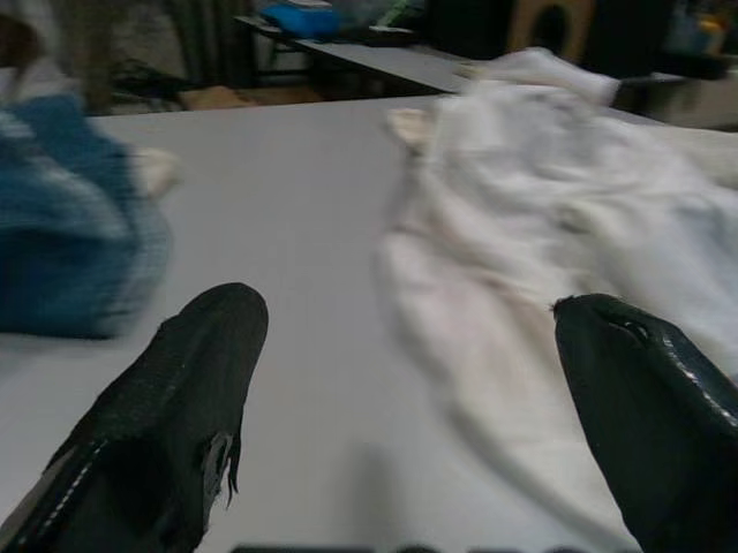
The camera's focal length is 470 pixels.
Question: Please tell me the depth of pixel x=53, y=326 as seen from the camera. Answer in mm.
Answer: About 226 mm from the camera.

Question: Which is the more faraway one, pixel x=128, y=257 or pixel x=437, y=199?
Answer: I think pixel x=437, y=199.

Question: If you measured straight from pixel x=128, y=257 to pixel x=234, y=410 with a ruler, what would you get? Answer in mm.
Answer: The distance is about 225 mm.

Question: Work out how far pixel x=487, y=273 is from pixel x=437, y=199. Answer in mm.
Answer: About 72 mm.

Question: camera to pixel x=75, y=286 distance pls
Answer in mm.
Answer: The camera is 236 mm from pixel x=75, y=286.

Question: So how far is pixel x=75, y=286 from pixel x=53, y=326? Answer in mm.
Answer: 22 mm

